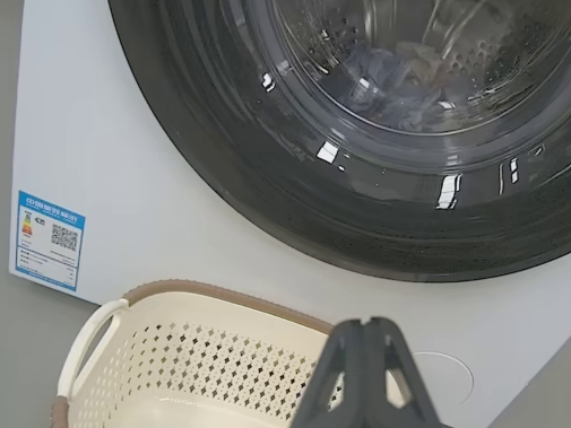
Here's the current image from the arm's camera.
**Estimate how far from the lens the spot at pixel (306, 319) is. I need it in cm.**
55.6 cm

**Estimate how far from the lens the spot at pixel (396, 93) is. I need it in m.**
0.474 m

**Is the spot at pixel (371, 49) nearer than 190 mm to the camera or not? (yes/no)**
no

